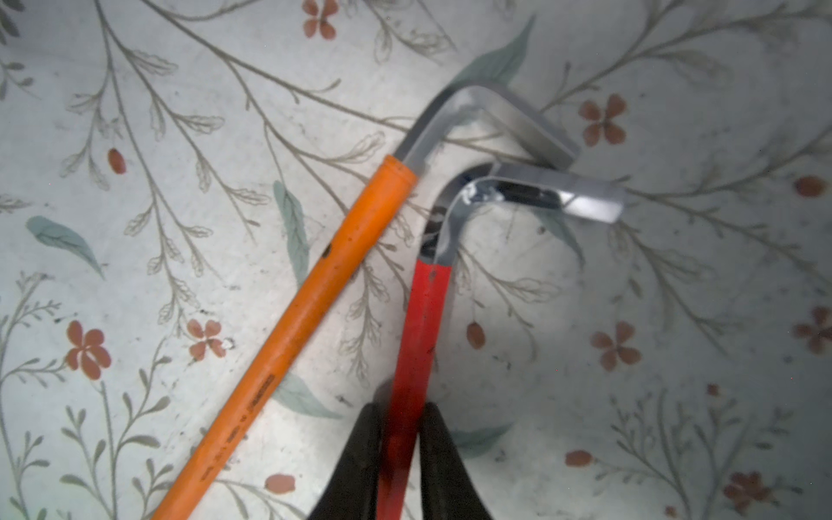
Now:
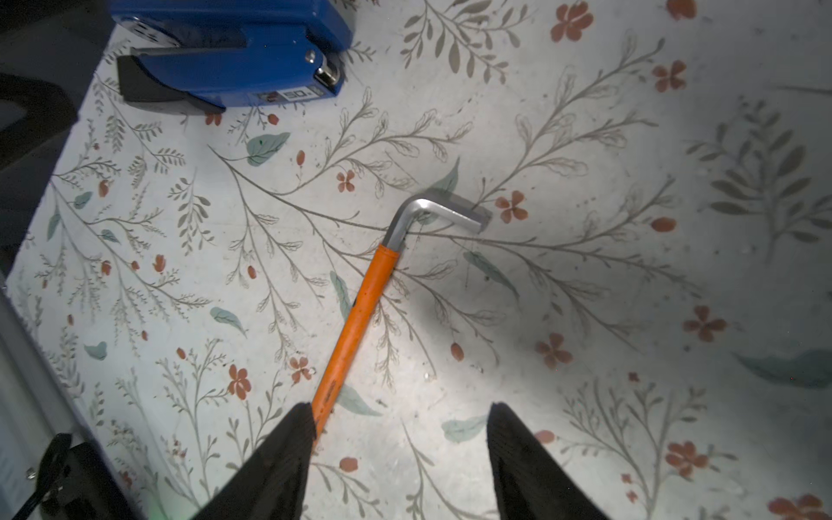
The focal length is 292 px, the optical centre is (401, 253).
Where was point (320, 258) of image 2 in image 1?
[258, 154]
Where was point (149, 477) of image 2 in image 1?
out of view
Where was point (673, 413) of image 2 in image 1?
[747, 437]
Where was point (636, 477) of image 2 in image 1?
[682, 510]
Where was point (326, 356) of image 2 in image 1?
[257, 325]
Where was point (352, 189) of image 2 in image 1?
[332, 35]
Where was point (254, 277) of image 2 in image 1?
[121, 171]
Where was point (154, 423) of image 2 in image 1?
out of view
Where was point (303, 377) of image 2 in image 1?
[211, 353]
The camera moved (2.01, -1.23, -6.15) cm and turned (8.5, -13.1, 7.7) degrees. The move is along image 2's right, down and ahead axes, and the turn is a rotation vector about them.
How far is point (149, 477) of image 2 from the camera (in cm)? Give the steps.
In image 1: out of view, so can't triangulate
Estimated depth: about 20.3 cm
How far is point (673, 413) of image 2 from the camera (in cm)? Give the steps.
In image 1: (747, 437)
Lens distortion: small, but non-square pixels can throw off triangulation
Estimated depth: about 11.5 cm
